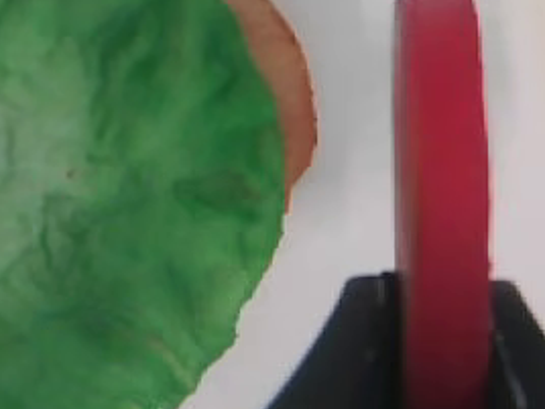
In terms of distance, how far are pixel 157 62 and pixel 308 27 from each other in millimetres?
42

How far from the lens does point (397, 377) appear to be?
4.07 inches

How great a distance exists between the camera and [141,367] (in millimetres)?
225

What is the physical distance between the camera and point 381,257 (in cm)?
25.4

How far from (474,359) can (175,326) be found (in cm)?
13.8

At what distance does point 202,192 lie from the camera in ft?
0.716

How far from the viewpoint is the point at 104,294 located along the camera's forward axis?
0.220m

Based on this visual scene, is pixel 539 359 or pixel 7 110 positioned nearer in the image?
pixel 539 359

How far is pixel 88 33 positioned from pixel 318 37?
0.057 metres

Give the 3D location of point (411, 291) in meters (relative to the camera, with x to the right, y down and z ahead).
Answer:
(0.013, 0.008, 0.093)

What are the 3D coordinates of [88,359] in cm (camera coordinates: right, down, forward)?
(-3.7, 3.1, 22.2)

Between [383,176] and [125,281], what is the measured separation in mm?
68

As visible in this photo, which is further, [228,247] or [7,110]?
[228,247]

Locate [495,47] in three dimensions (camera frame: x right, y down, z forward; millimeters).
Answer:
(56, -40, 247)

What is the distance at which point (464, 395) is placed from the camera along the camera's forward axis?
0.093 m

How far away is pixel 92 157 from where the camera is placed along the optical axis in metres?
0.209

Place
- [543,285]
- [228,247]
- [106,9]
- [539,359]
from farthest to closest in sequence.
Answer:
[543,285], [228,247], [106,9], [539,359]

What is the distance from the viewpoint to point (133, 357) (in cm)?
22.4

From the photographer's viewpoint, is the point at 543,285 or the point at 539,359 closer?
the point at 539,359

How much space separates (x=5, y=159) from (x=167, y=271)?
41 millimetres

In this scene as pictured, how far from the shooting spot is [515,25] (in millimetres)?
247

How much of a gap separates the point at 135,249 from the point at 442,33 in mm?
131

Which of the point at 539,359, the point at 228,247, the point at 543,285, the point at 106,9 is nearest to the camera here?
the point at 539,359
